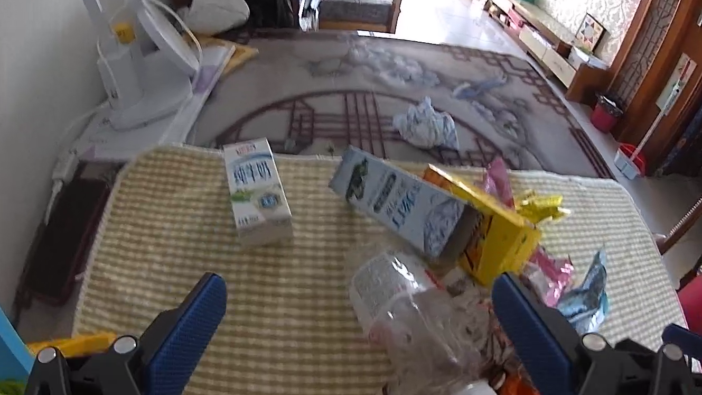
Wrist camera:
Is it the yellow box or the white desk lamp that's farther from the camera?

white desk lamp

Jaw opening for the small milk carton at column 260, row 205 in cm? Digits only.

5.1

